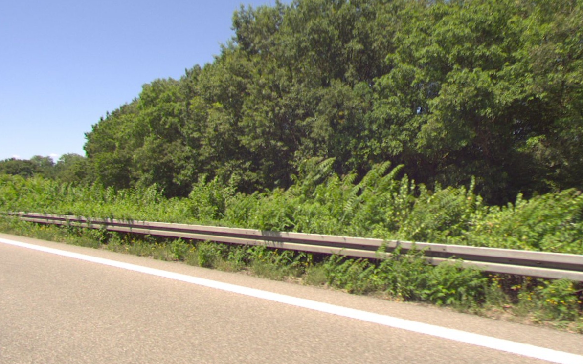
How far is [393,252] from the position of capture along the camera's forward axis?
7.00 meters

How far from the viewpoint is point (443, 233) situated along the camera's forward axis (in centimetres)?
654

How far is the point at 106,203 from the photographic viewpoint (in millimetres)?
16776

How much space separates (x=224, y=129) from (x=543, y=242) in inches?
1730

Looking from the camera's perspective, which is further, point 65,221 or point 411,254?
point 65,221

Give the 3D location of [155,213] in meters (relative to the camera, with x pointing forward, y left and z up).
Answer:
(12.38, 3.36, -0.76)

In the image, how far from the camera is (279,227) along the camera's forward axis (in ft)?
29.0

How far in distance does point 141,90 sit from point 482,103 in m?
49.1

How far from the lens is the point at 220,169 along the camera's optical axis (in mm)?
58944

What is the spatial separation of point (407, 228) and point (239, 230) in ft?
11.5

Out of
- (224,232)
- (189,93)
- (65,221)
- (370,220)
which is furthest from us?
(189,93)

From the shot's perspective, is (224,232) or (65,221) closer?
(224,232)

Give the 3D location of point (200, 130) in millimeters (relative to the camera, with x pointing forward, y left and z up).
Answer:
(55524, 10126, 5630)

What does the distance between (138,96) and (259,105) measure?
27725mm

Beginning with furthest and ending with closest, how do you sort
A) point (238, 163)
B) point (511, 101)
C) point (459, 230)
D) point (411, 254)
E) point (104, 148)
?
point (104, 148) → point (238, 163) → point (511, 101) → point (459, 230) → point (411, 254)

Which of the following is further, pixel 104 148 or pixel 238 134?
pixel 104 148

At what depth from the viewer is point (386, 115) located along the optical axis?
107 feet

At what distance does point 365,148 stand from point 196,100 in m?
25.3

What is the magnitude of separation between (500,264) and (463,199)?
1.89 metres

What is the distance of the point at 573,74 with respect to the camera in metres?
24.1

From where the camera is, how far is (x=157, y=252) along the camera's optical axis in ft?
38.4

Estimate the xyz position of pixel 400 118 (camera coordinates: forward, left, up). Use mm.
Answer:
(32238, -7347, 4118)

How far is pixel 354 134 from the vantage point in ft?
114
